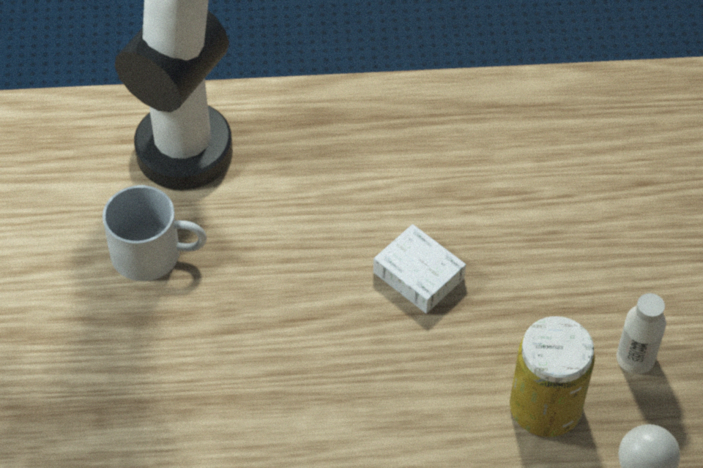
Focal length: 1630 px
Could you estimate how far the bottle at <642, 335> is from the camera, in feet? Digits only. 6.0
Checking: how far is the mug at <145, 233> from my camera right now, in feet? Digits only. 6.5
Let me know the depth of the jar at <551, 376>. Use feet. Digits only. 5.7
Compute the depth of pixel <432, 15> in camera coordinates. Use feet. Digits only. 10.0
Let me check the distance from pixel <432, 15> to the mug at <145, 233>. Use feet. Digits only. 4.0
